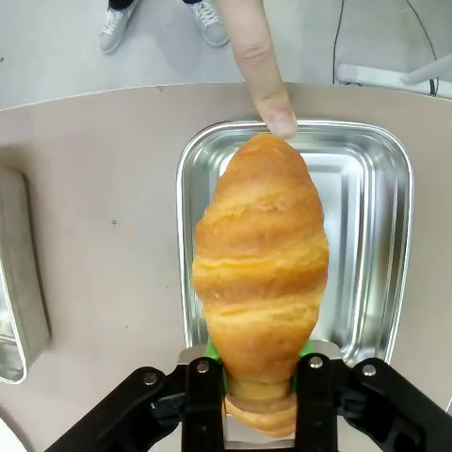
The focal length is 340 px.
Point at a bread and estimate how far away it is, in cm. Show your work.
Pixel: (261, 263)
Edge pixels: (193, 278), (323, 290)
Span in the image = sqrt((323 - 193)^2 + (290 - 278)^2) = 131 px
Actual span: about 4.7 cm
Depth = focal length * actual span / span in the image = 340 * 4.7 / 131 = 12.2 cm
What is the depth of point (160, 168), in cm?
22.7
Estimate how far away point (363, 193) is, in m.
0.219
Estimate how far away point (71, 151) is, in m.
0.229
